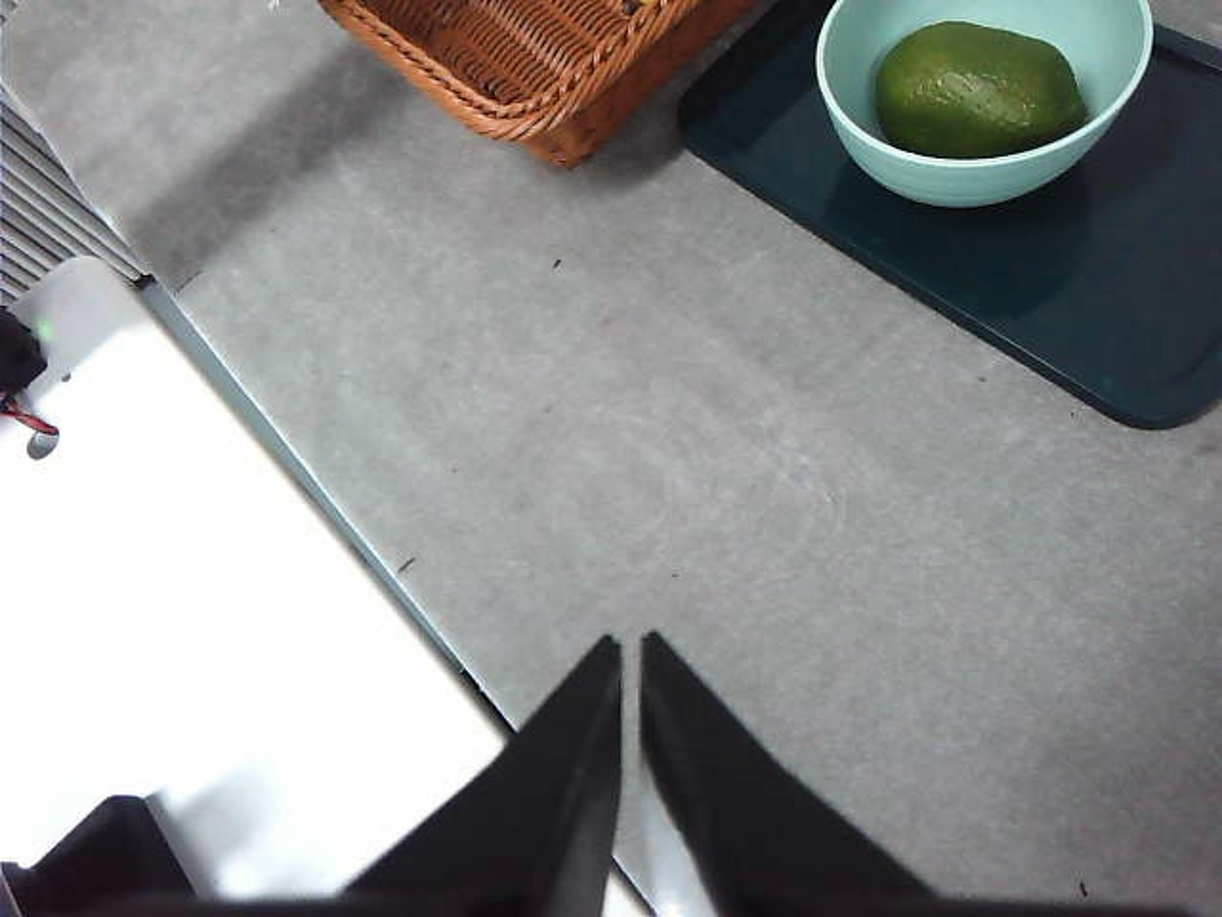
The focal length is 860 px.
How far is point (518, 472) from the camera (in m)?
0.372
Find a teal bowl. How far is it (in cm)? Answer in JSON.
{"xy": [984, 174], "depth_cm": 31.2}
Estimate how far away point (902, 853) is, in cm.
28.4
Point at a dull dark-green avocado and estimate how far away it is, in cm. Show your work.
Pixel: (978, 88)
Endpoints: (872, 81), (1083, 103)
Size in pixels = √((1083 − 872)² + (103 − 81)²) = 212 px
True size ≈ 8.0 cm
Depth = focal length × true size ÷ size in pixels = 860 × 8.0 ÷ 212 = 32.5 cm
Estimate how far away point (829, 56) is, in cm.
34.9
